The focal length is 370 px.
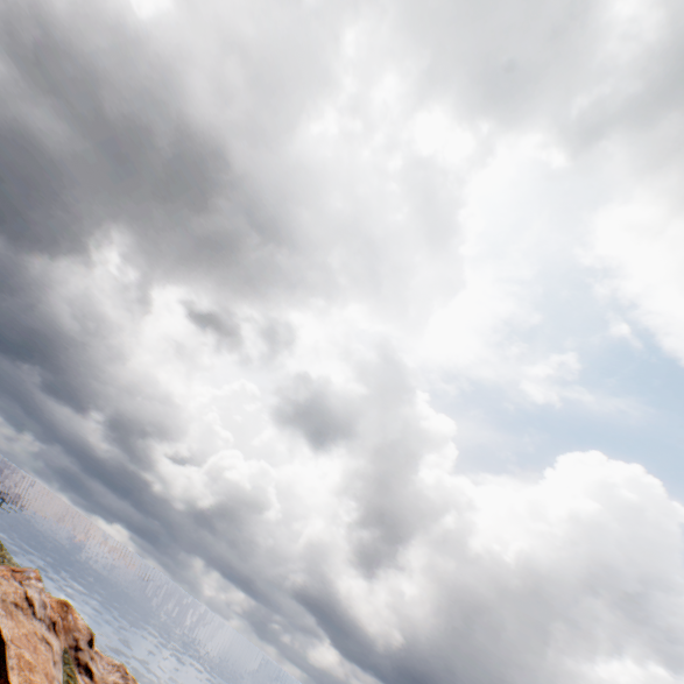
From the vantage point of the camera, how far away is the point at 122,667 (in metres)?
41.6

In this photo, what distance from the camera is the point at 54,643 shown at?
33382 mm

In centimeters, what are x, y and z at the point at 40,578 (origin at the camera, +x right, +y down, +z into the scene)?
(-2953, 2285, 3597)

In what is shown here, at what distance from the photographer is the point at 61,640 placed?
35.6m

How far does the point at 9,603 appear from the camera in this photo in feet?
99.7

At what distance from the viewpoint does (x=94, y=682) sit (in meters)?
37.5

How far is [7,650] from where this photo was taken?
23.8 meters

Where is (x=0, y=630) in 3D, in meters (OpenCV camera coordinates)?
(-22.27, 18.65, 24.01)

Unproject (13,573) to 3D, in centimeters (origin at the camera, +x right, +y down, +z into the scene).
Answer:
(-3011, 2098, 3362)

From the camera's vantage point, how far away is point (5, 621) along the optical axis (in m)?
24.6

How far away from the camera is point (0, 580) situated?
3129 centimetres

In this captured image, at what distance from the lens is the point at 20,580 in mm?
33407
